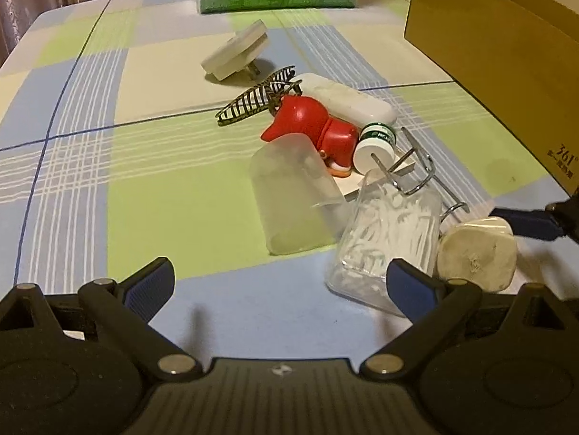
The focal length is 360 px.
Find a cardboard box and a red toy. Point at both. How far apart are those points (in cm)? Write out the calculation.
Cardboard box: pixel (563, 85), depth ≈ 24.4 cm
Red toy: pixel (301, 115), depth ≈ 26.1 cm
Gap in the image plane ≈ 25.0 cm
Depth gap = 26.1 - 24.4 = 1.7 cm
Distance = √(gap in the image plane² + depth gap²) = √(25.0² + 1.7²) = 25.1 cm
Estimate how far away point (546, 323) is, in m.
0.065
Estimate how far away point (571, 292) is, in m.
0.192
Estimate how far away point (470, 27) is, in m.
0.346
